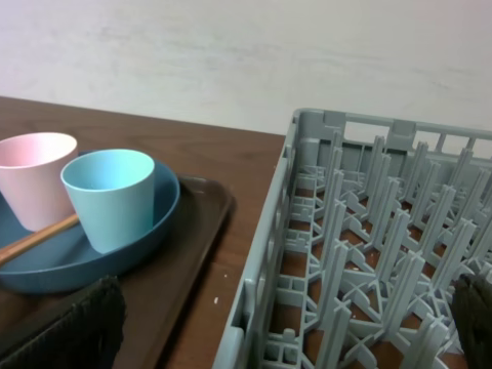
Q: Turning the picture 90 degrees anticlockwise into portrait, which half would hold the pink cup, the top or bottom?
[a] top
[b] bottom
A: b
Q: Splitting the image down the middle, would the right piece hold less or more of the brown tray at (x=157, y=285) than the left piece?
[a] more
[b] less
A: b
